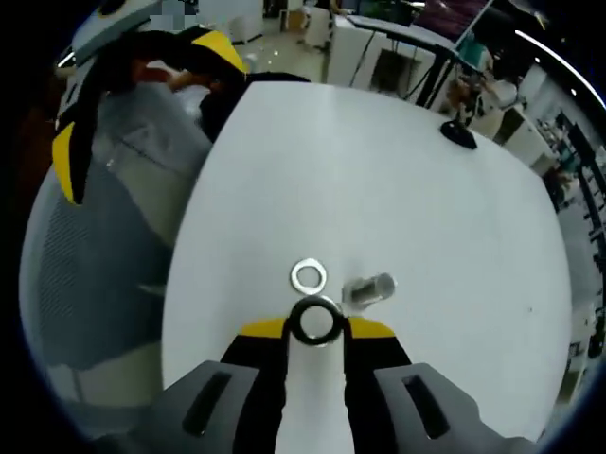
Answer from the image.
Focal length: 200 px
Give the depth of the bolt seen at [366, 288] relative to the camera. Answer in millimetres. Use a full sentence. The bolt seen at [366, 288] is at a depth of 138mm.
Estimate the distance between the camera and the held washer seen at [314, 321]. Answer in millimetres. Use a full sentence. Seen from the camera, the held washer seen at [314, 321] lies at a depth of 176mm.
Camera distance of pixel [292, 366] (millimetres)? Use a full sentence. Measured from the camera, pixel [292, 366] is 156mm away.
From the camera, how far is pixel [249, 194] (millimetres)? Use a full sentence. In this image, the depth of pixel [249, 194] is roughly 226mm.
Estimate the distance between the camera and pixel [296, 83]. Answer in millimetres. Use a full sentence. From the viewpoint of this photo, pixel [296, 83] is 350mm away.
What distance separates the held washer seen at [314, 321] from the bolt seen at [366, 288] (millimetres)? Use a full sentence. The 3D distance between the held washer seen at [314, 321] and the bolt seen at [366, 288] comes to 68mm.
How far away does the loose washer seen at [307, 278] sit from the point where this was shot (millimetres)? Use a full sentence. Looking through the camera, the loose washer seen at [307, 278] is about 193mm away.
